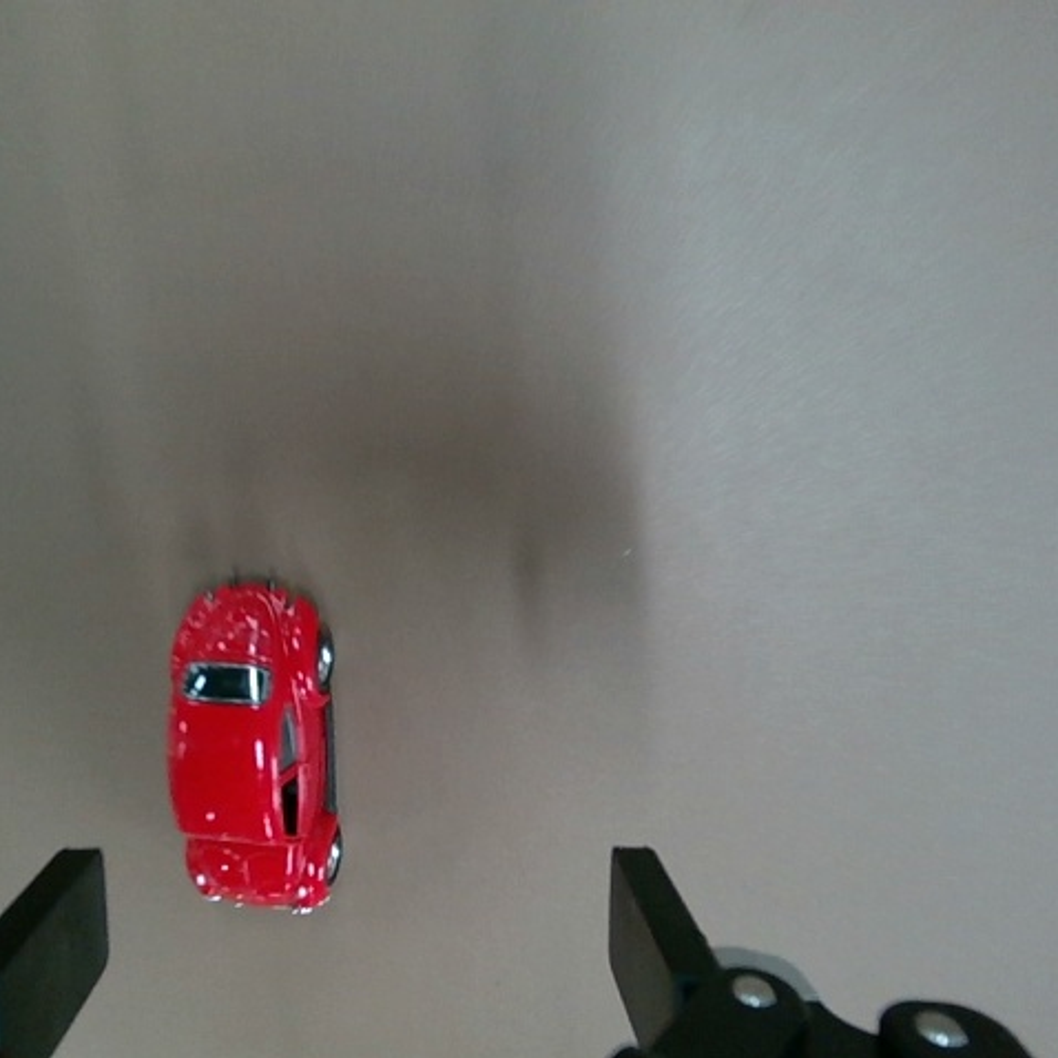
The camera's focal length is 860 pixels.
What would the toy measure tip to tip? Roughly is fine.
About 8 cm, I think.
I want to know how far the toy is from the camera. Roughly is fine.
That's 19 cm.
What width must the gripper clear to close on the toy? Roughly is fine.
Probably around 4 cm.
